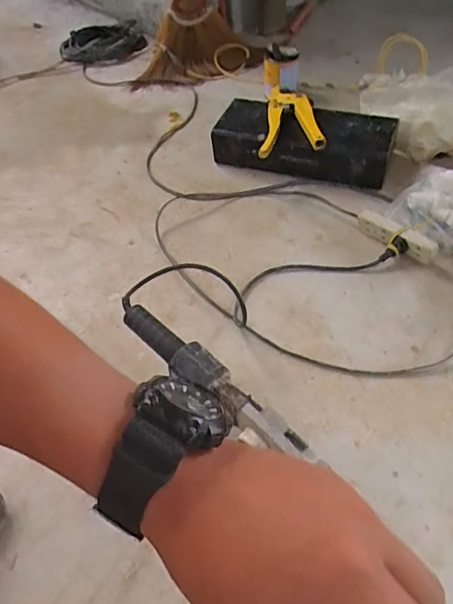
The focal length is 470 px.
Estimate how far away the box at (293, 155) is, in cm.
100.2
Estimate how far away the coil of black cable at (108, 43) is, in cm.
145.8
